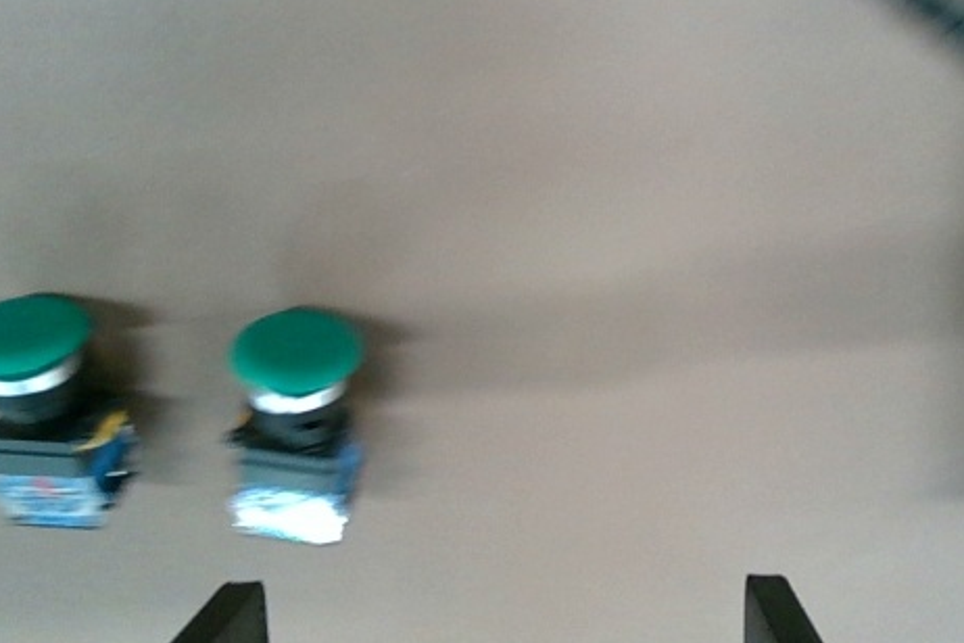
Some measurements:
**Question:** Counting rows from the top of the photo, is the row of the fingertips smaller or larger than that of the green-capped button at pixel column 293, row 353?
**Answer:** Larger.

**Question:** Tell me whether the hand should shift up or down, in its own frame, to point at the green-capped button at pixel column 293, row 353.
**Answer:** Up.

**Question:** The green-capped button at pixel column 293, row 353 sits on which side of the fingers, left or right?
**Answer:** Left.

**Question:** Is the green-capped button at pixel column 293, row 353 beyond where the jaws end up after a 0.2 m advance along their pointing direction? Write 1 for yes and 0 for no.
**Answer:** 0

